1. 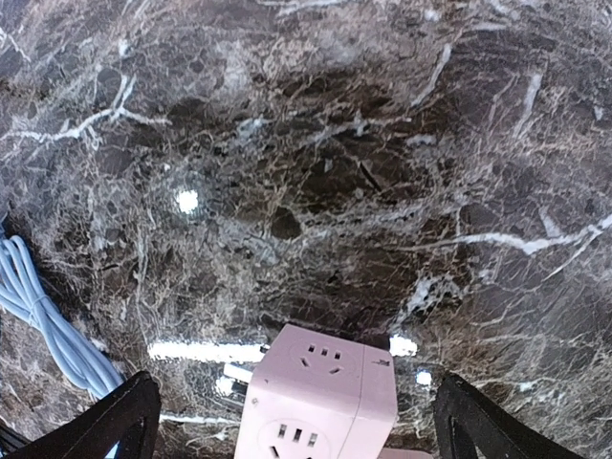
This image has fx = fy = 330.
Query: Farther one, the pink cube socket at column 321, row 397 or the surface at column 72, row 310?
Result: The surface at column 72, row 310
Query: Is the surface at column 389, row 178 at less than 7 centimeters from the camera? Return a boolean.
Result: False
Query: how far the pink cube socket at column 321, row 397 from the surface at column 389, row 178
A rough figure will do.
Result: 10 centimeters
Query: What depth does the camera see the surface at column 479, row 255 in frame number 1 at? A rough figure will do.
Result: 15 centimeters
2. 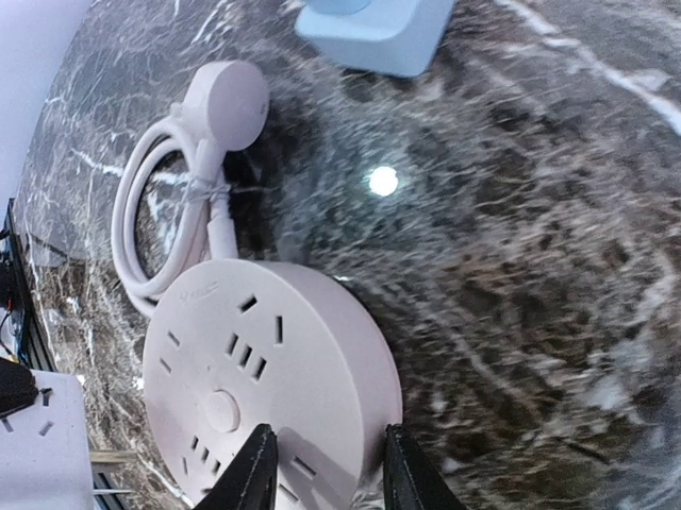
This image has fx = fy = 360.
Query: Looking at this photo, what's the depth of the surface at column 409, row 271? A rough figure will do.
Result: 11 centimeters
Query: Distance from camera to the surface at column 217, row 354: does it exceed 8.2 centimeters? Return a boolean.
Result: True
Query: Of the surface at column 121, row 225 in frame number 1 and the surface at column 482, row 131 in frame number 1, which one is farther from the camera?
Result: The surface at column 121, row 225 in frame number 1
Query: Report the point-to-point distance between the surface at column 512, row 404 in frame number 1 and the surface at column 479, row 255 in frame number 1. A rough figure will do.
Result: 10 centimeters
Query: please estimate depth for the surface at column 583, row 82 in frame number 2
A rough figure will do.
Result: 9 centimeters
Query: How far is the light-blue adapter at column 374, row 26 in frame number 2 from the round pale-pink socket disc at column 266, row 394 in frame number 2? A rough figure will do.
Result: 11 centimeters
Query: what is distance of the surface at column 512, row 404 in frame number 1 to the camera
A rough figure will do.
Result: 15 centimeters
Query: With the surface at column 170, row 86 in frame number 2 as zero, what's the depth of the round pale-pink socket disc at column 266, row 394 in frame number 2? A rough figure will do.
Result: -10 centimeters
